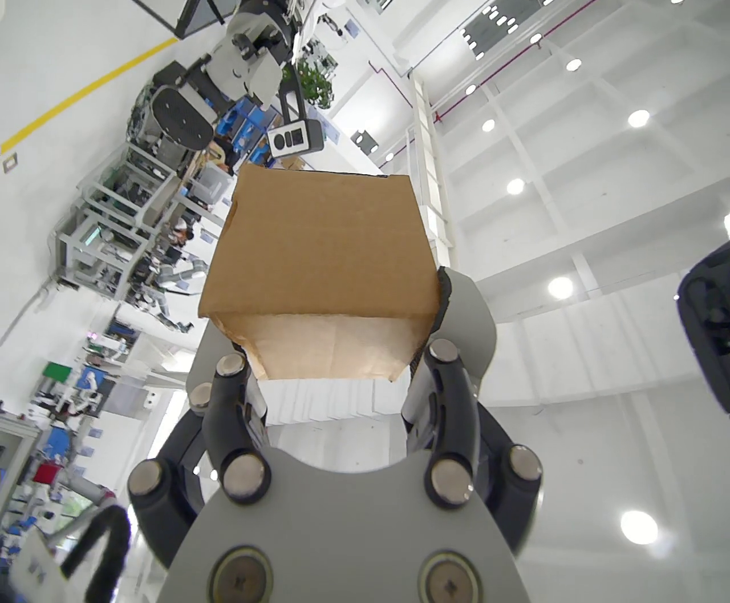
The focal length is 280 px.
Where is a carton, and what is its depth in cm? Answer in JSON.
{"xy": [318, 257], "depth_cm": 9.9}
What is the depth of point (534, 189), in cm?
417.3
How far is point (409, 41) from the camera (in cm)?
562.0
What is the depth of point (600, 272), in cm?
336.7
